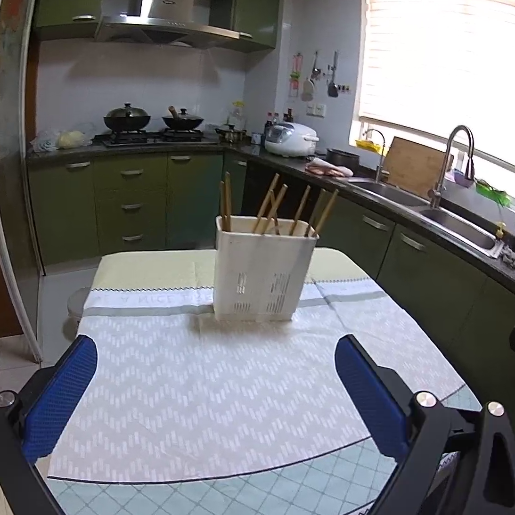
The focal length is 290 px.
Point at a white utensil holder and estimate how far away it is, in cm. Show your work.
Position in the image: (260, 271)
Edge pixels: (215, 267), (307, 270)
Span in pixels = √((307 - 215)² + (270 - 267)²) = 92 px
Physical span ≈ 13.9 cm
Depth = focal length · physical span / span in pixels = 290 · 13.9 / 92 = 43.8 cm
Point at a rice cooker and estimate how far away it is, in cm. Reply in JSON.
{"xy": [287, 139], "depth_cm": 156.7}
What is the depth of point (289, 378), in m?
0.365
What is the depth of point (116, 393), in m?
0.320
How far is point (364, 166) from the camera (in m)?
1.546
